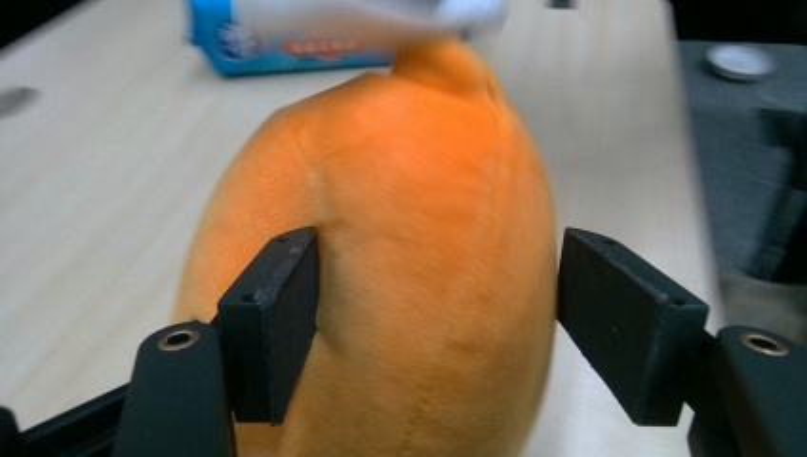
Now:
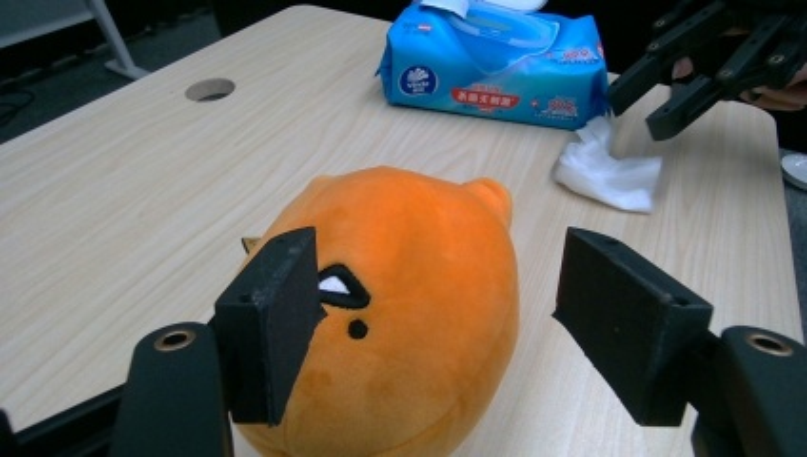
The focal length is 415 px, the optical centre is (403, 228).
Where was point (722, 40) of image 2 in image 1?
out of view
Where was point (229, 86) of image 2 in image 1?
[28, 94]
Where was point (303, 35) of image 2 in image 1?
[128, 15]
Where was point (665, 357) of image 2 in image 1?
on the gripper
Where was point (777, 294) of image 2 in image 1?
[677, 210]
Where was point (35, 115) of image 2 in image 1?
out of view
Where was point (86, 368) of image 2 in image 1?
out of view
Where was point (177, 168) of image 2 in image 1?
out of view
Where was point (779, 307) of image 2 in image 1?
[680, 226]
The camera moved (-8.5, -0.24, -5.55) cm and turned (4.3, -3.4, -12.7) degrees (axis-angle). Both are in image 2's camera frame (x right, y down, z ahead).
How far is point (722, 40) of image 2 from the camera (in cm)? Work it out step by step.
Match in image 1: out of view, so can't triangulate
Estimated depth: about 28.5 cm
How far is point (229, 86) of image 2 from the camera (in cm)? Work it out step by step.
Match in image 1: (28, 94)
Lens distortion: small
Without the rotation = (28, 94) rotated by (-4.3, 3.4, 12.7) degrees = (111, 63)
Parallax in x = 111 - 229 = -118 px
Pixels from centre = 111 - 403 = -292 px
Depth = (focal length * move right - pixels from centre * move ahead) / parallax = (415 * (-8.5) - (-292) * (-5.55)) / (-118) = (-3527.5 - 1620.6) / (-118) = -5148.1 / (-118) = 43.6 cm
